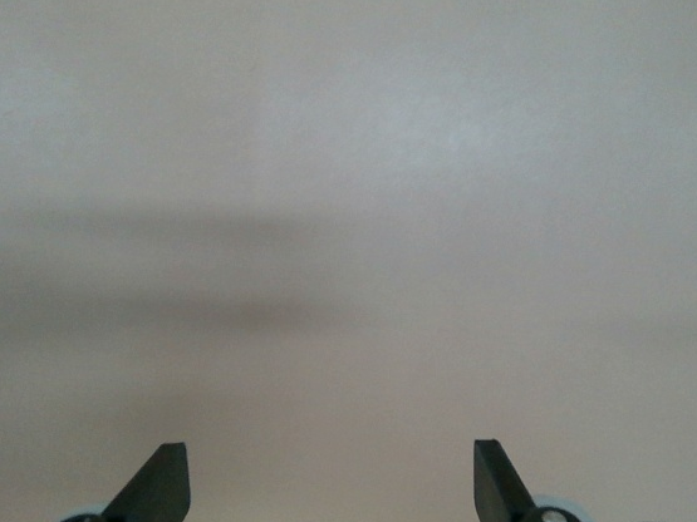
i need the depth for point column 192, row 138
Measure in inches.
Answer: 19.6 in
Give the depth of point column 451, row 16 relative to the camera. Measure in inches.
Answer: 18.8 in
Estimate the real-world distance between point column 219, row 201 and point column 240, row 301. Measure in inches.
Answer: 4.3 in
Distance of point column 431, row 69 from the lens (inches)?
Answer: 19.2 in
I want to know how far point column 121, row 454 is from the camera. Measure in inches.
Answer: 21.7 in
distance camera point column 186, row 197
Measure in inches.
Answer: 20.0 in
